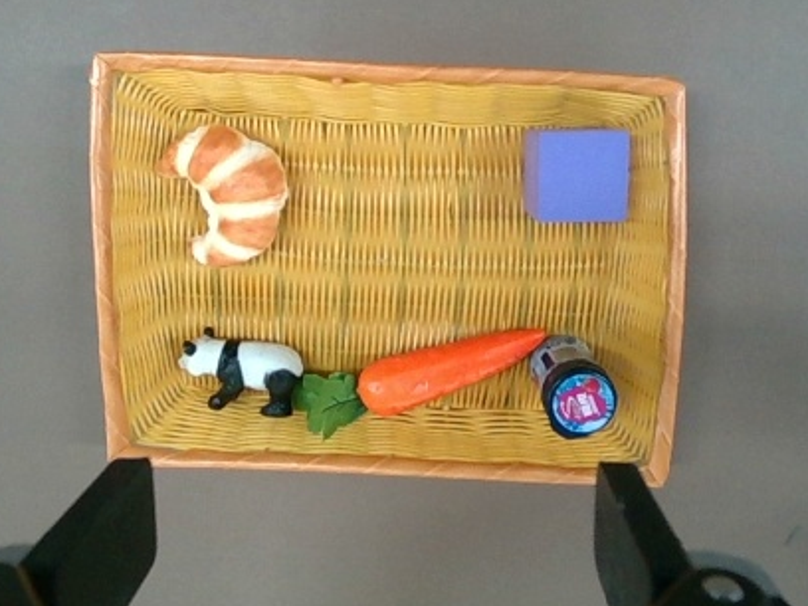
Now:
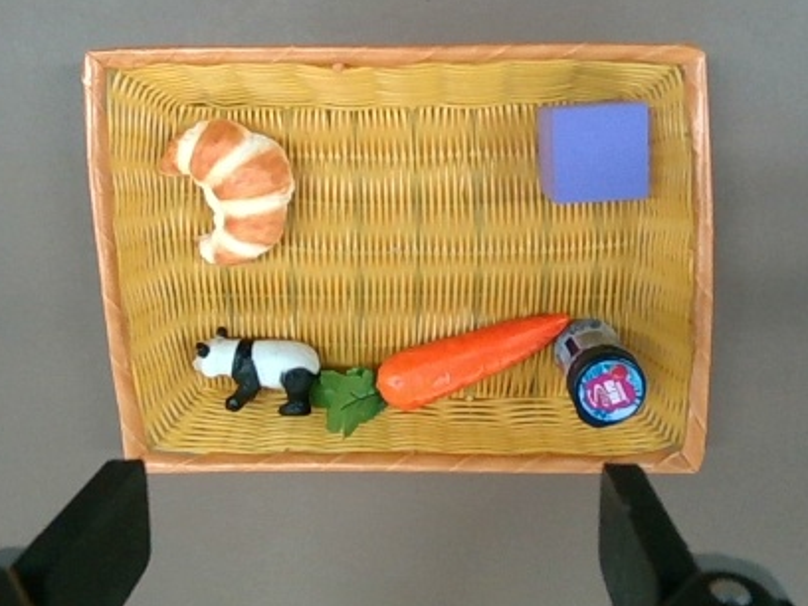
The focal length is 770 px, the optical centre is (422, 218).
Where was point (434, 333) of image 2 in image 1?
[415, 342]
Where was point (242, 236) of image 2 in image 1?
[235, 239]
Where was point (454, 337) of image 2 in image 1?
[434, 347]
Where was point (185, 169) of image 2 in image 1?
[183, 171]
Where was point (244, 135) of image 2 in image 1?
[242, 142]
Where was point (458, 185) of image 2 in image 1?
[445, 200]
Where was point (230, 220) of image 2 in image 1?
[224, 223]
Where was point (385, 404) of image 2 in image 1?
[364, 409]
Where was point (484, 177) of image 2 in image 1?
[470, 194]
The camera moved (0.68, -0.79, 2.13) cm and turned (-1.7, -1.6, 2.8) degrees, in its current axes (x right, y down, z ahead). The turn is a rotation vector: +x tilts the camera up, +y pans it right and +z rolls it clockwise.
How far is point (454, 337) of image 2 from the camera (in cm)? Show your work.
In image 1: (434, 347)
Lens distortion: small
With the camera's turn undone = (434, 347) rotated by (1.7, 1.6, -2.8) degrees = (461, 322)
Shift in y = 322 - 337 = -15 px
Pixels from centre = 322 - 218 = 104 px
Depth = (focal length * move down - pixels from centre * move ahead) / shift = (770 * (-0.79) - 104 * 2.13) / (-15) = (-608.3 - 221.52) / (-15) = -829.82 / (-15) = 55.3 cm
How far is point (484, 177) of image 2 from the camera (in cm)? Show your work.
In image 1: (470, 194)
Lens distortion: small
With the camera's turn undone = (470, 194) rotated by (1.7, 1.6, -2.8) degrees = (490, 168)
Shift in y = 168 - 177 = -9 px, too small to triangulate
Depth ~ 55.3 cm
